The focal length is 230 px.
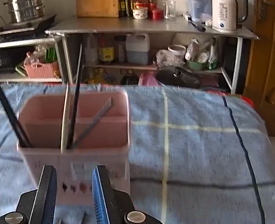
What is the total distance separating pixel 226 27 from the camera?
112.1cm

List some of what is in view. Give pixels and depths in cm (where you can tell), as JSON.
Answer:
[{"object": "pale bamboo chopstick", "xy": [65, 117]}, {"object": "soft blue checked cloth", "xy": [188, 164], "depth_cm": 39.9}]

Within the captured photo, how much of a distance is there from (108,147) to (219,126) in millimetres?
286

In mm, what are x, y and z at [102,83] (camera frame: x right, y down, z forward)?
(-253, -211, 1702)

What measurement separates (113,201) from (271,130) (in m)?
1.779

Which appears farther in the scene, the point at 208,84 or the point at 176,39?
the point at 176,39

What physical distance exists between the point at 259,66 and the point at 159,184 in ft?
4.186

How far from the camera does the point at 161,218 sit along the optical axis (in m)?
0.307

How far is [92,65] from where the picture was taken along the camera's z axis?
1628 millimetres

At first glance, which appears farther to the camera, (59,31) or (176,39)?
(176,39)

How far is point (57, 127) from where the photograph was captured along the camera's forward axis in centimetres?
30.1

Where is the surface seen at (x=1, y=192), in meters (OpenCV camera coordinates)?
(-0.218, 0.137, 0.321)

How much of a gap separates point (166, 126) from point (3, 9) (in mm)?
1782

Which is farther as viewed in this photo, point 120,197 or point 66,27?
point 66,27

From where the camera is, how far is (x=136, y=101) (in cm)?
57.3

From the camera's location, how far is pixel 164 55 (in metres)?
1.555

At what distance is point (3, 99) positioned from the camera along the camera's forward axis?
0.832 feet

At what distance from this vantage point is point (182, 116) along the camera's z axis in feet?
1.717
